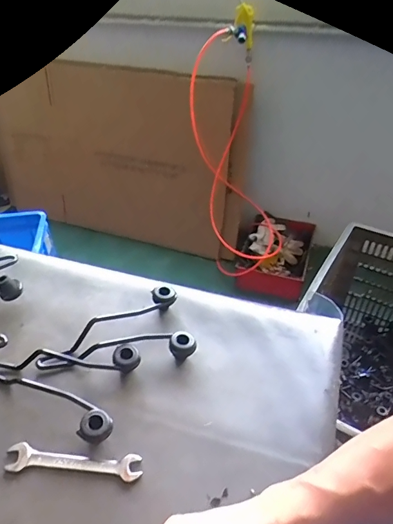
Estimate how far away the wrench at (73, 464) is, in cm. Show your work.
Edge pixels: (7, 451), (141, 462)
True size parallel to the image plane ≈ 14.1 cm
Size in the image = sqrt((141 - 7)^2 + (462 - 451)^2) = 134 px
Focal length ≈ 400 px
Distance = focal length * true size / size in the image = 400 * 14.1 / 134 = 42.1 cm
